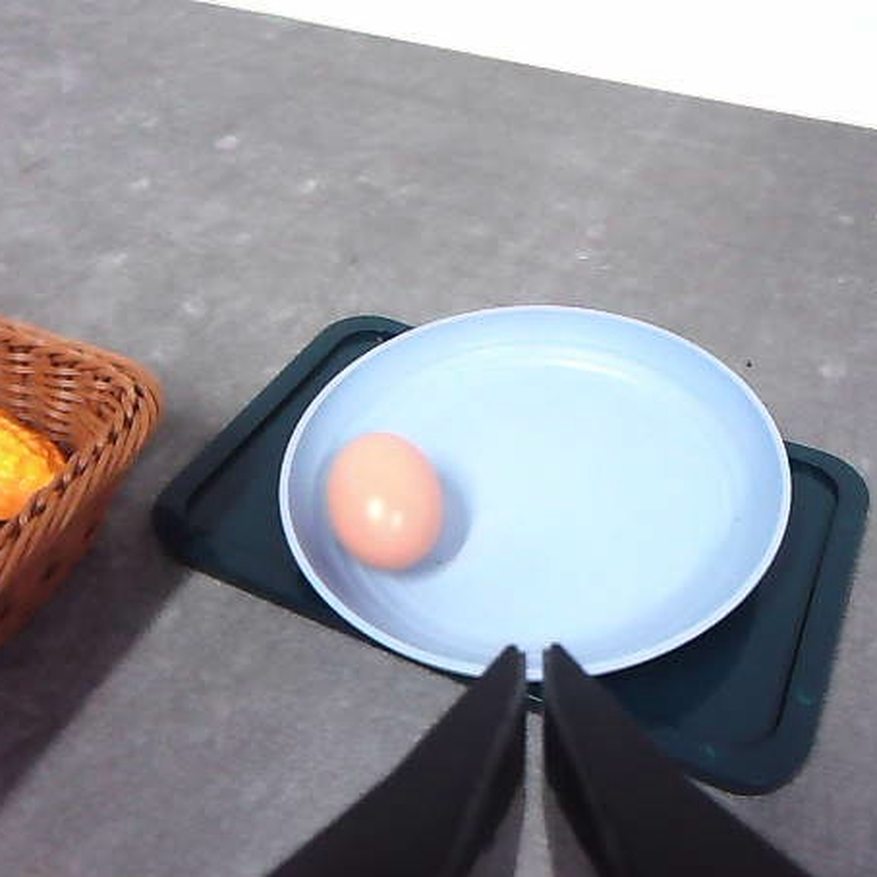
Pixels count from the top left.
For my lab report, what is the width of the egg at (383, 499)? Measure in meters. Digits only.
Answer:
0.043
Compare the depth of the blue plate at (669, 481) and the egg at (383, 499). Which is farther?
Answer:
blue plate
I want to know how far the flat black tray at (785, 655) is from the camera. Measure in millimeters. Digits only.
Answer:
322
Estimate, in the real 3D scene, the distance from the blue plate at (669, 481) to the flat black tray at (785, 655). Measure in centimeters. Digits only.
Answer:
8.5
